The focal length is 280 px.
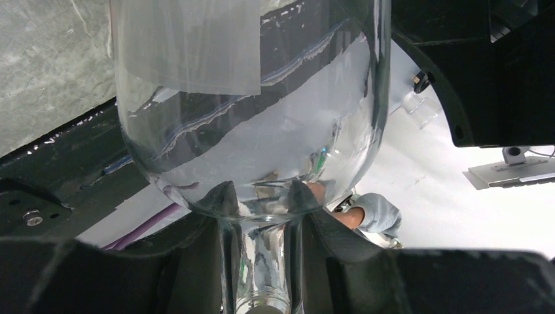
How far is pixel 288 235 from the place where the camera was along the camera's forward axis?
0.112 m

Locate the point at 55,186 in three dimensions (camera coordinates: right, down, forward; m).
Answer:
(-0.178, 0.023, 0.225)

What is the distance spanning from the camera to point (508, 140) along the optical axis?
126 mm

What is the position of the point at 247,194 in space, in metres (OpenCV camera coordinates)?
(-0.010, 0.012, 0.096)

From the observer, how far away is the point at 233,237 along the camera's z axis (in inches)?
4.32

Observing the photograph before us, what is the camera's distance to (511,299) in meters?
0.031

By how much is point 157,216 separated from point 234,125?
0.332 m

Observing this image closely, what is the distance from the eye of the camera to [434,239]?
5.639ft

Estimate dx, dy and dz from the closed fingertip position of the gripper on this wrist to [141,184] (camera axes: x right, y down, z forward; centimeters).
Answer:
(-13.6, 0.9, 14.4)

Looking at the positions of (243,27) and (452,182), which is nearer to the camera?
(243,27)

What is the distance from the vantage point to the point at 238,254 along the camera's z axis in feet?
0.365

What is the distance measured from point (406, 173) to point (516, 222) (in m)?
0.524

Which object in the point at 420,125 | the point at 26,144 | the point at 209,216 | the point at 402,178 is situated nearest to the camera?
the point at 209,216

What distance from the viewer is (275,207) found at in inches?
3.91

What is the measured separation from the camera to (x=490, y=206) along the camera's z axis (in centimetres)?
131.9

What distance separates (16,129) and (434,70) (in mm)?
243

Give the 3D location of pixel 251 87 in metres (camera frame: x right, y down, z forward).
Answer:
(-0.008, -0.021, 0.084)

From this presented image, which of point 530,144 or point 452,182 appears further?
point 452,182

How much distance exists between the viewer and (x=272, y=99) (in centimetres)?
8.7

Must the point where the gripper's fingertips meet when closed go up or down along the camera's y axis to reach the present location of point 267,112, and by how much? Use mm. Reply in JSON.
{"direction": "up", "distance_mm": 32}

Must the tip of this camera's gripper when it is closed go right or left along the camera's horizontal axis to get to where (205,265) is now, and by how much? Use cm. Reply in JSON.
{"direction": "left", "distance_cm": 1.8}

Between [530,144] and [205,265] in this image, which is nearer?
[205,265]

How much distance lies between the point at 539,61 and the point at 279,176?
0.358 feet

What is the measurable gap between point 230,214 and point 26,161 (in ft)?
0.604

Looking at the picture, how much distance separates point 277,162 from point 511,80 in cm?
11.2

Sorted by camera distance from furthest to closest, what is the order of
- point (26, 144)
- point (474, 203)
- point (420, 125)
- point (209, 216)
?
point (474, 203) → point (420, 125) → point (26, 144) → point (209, 216)

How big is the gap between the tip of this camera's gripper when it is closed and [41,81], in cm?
14.6
